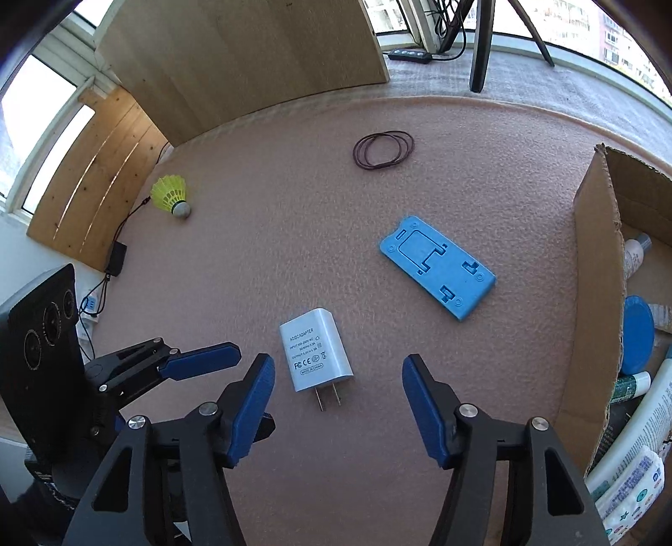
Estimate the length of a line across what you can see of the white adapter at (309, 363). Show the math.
Physical size ≈ 3.8 cm
Edges: (289, 370), (345, 351)
Size in the image = √((345 - 289)² + (370 - 351)²) = 59 px
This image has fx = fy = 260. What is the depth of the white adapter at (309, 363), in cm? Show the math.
Depth = focal length · physical size / size in the image = 260 · 3.8 / 59 = 16.7 cm
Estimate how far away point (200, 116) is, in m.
0.380
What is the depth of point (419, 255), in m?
0.163
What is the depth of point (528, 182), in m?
0.146
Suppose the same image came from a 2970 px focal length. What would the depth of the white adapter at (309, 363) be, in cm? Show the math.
Depth = focal length · physical size / size in the image = 2970 · 3.8 / 59 = 191.3 cm
